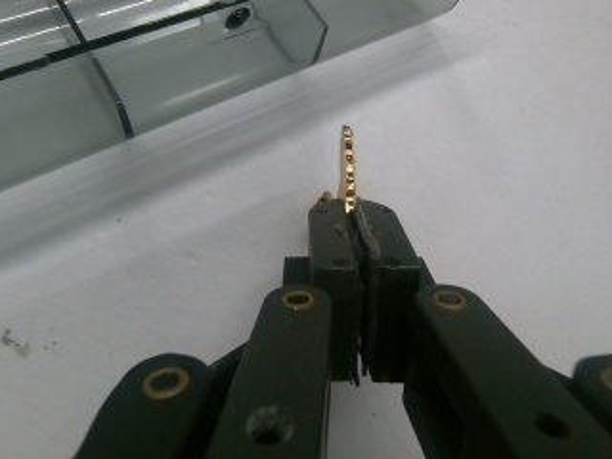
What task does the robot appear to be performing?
The gripper appears to be holding a small gold-coloured item between its jaws near a clear plastic container.
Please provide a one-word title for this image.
Grasp
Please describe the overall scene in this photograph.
A dark gripper with linked arms extends from the bottom of the view, its jaws closed around a thin, gold-coloured object with a bumpy edge. Beyond it, a transparent plastic container with dark lines rests on a plain white surface.
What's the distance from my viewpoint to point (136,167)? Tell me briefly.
Somewhere near 11.7 centimeters.
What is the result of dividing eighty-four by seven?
Eighty-four divided by seven is twelve.
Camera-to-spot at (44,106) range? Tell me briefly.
I'd say 8.2 centimeters.
